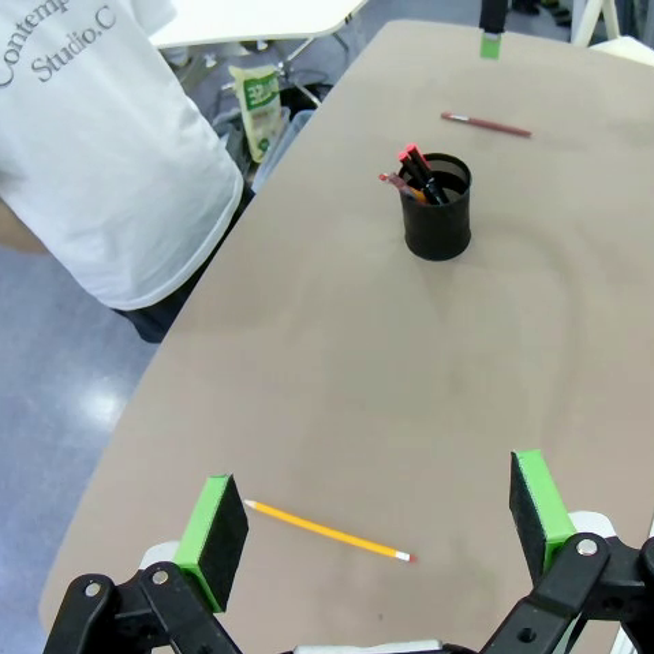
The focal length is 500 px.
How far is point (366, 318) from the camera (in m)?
0.571
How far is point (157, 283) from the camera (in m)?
0.782
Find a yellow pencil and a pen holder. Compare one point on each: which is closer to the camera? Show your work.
Yellow pencil: pixel (264, 508), depth ≈ 48.0 cm
Pen holder: pixel (437, 228), depth ≈ 54.2 cm
Depths: 48.0 < 54.2
Closer to the camera: yellow pencil
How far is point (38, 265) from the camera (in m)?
2.126
